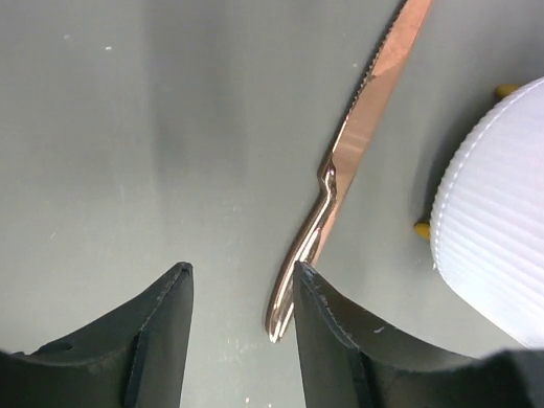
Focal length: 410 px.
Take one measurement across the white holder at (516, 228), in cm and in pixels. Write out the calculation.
Physical size: about 11.5 cm
Opposite edges: (498, 103), (498, 326)
Apparent size = 326 - 103 = 223 px
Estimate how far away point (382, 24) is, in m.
0.189
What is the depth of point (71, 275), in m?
0.188
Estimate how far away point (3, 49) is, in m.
0.142
